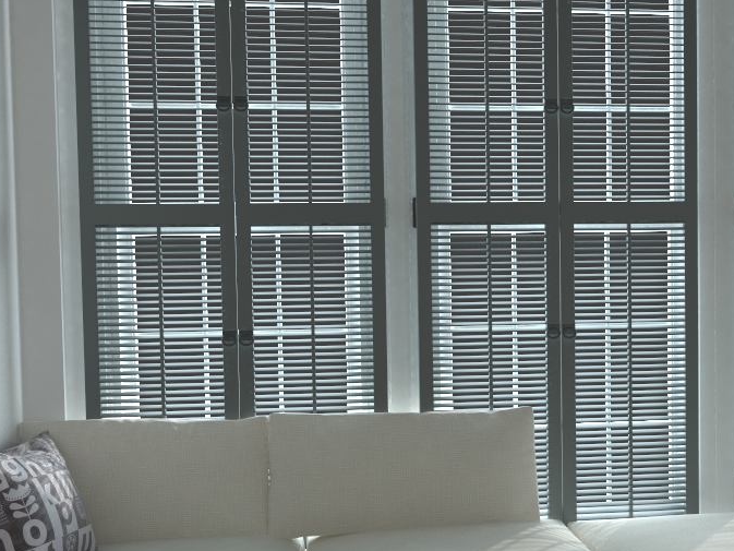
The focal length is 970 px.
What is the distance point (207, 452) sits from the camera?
107 inches

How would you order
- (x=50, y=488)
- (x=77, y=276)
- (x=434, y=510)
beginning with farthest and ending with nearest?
(x=77, y=276)
(x=434, y=510)
(x=50, y=488)

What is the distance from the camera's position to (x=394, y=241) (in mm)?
2915

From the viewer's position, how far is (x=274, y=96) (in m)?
2.93

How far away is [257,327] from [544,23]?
1237 millimetres

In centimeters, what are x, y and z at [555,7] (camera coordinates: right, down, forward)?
(56, -80, 289)

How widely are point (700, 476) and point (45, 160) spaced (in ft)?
7.15

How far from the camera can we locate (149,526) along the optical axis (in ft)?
8.75

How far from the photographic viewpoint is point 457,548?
2.47 metres

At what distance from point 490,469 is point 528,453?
13 cm

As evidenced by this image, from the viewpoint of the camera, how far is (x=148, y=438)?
274 cm

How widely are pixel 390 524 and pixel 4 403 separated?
3.59 feet

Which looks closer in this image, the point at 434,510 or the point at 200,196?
the point at 434,510

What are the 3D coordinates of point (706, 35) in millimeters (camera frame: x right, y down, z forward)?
(1052, -745, 2971)

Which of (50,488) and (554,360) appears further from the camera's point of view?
(554,360)

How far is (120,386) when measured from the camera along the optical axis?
2.83m

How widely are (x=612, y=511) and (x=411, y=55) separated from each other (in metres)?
1.51

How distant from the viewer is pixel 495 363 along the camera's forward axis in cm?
287

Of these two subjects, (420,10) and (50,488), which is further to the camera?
(420,10)

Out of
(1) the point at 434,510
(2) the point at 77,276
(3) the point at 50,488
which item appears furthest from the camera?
(2) the point at 77,276

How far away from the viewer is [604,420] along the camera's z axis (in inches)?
113

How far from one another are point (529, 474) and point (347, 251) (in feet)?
2.75

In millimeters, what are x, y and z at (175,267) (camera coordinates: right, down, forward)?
(-547, -20, 2831)
